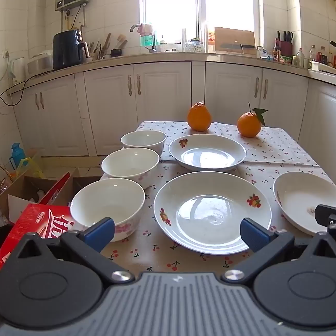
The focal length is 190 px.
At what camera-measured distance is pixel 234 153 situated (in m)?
0.456

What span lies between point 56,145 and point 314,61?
2199mm

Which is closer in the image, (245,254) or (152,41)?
(245,254)

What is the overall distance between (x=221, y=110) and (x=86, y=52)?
1.093 metres

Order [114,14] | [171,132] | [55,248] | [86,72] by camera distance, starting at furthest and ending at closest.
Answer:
[114,14] → [86,72] → [171,132] → [55,248]

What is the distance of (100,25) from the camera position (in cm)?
134.9

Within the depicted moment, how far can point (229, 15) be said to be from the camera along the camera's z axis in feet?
4.217

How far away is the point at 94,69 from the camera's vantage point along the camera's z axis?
44.17 inches

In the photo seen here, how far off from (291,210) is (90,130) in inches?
56.12

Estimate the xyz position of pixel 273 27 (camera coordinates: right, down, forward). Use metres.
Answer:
(0.929, -1.293, 1.197)

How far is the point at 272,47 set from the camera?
1.286m

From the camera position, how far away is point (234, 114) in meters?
1.223

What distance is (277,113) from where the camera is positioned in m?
1.165

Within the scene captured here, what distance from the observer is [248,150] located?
1.663ft

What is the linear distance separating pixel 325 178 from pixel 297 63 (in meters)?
1.306

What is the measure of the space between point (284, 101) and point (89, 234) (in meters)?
1.413

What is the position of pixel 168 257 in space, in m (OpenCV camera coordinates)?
(-0.001, 0.119, 0.239)

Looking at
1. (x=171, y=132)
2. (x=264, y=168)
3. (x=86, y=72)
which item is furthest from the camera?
(x=86, y=72)

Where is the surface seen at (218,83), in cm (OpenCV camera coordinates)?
(32.2, -54.8, 112.7)

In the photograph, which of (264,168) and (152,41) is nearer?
(264,168)

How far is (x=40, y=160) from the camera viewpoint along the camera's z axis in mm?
1507

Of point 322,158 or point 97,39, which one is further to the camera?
point 97,39

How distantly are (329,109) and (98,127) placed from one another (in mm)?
1588
